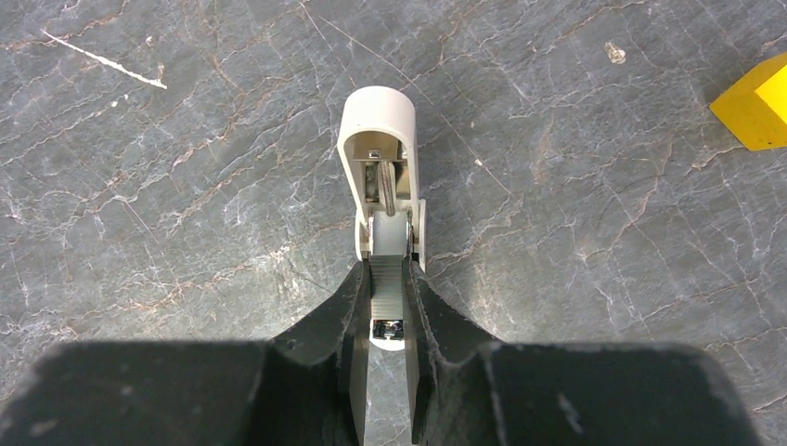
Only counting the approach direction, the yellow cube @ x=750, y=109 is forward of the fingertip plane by 0.044 metres.
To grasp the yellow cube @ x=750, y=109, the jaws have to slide right.
